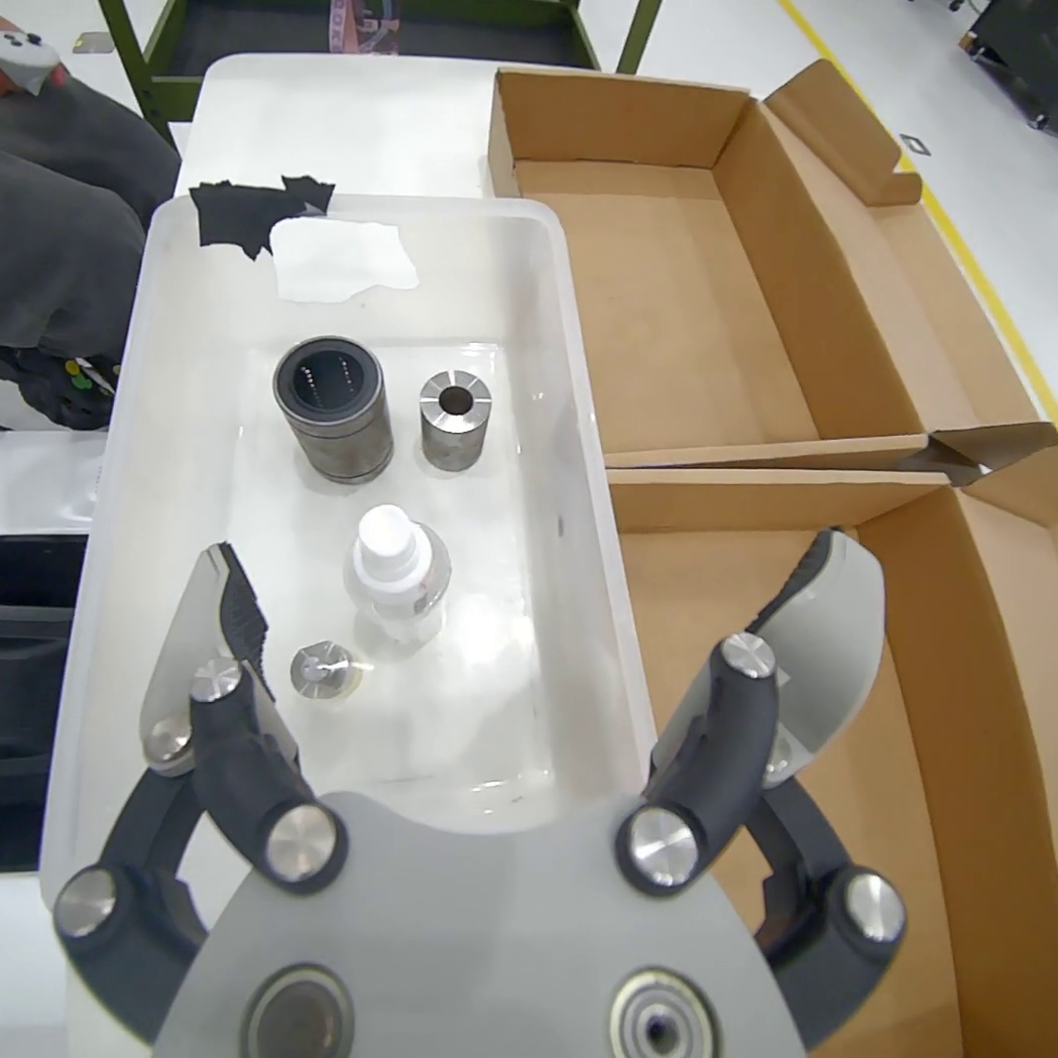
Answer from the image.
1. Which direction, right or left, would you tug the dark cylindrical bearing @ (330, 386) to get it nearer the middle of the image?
Right
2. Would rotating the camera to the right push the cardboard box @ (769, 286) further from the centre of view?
No
